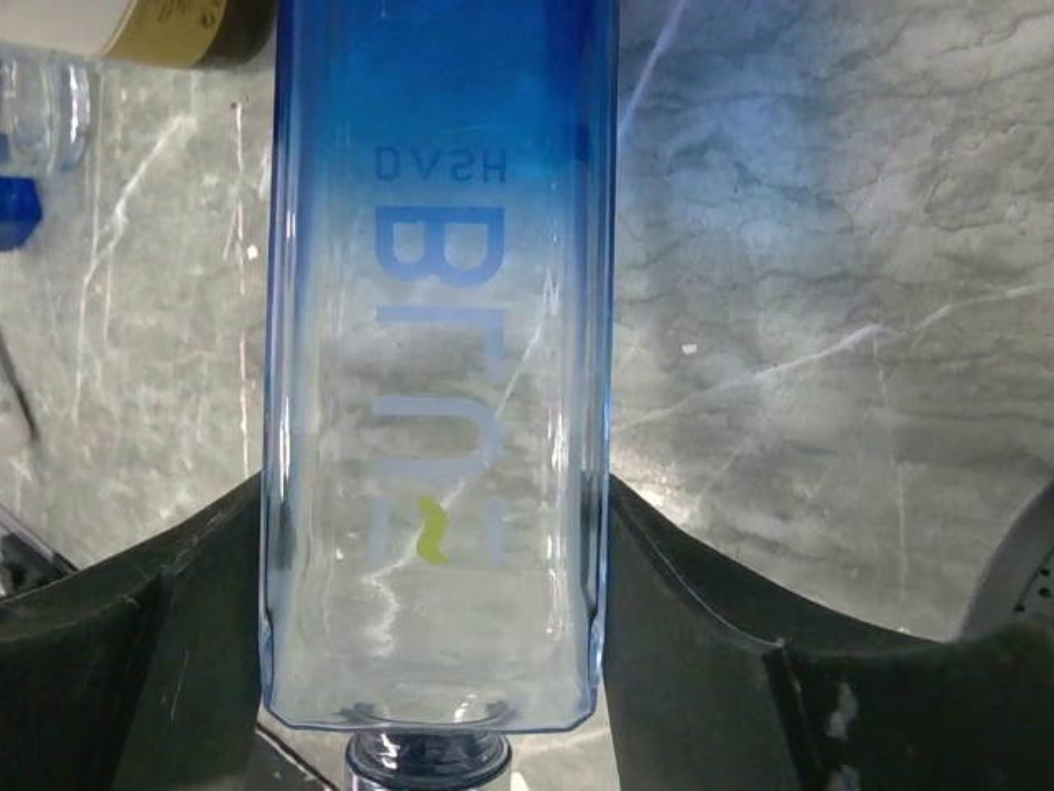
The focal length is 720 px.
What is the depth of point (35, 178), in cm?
44.8
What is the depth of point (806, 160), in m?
0.171
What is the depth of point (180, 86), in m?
0.330
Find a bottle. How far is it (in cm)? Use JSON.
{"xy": [440, 276], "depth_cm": 11.8}
